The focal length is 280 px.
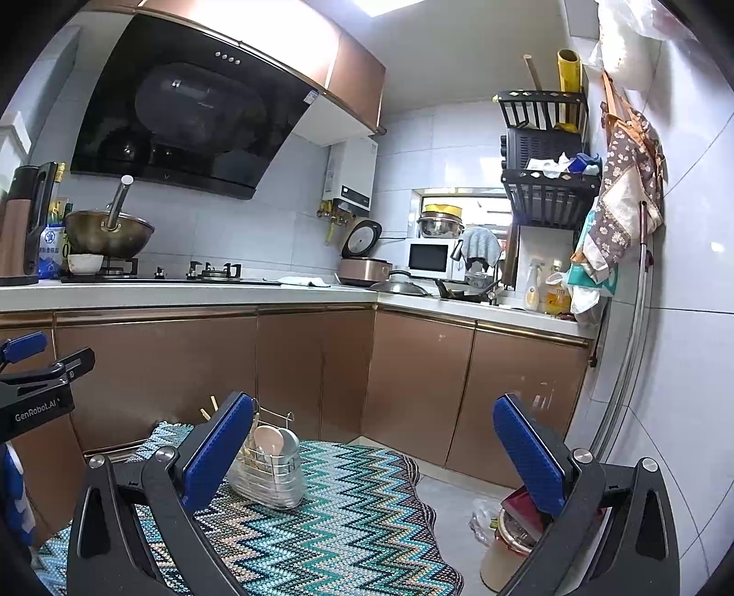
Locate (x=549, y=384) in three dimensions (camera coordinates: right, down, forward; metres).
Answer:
(0.629, 0.257, 0.849)

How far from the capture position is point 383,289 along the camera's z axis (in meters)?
1.264

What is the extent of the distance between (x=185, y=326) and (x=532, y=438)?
69.6 cm

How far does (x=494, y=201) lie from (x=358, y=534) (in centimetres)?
174.1

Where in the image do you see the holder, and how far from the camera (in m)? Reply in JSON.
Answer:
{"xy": [271, 472], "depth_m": 0.362}

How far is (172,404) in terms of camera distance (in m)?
0.543

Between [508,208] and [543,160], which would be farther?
[508,208]

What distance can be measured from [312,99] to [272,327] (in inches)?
37.42

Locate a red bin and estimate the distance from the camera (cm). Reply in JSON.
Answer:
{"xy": [514, 528], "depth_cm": 51.5}

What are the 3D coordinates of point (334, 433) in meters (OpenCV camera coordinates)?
(-0.168, 0.521, 1.133)

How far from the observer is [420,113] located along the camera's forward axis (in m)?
1.656

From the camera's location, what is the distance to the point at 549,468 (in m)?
0.068

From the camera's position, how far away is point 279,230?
1.401 metres

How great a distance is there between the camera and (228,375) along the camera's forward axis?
2.245 feet

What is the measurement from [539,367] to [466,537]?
0.664m

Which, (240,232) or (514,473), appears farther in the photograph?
(240,232)

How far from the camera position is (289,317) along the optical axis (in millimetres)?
848

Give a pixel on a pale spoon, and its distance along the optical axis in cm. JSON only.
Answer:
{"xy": [269, 441], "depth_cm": 38.1}

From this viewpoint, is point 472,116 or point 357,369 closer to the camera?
point 357,369

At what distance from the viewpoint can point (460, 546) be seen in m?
0.681
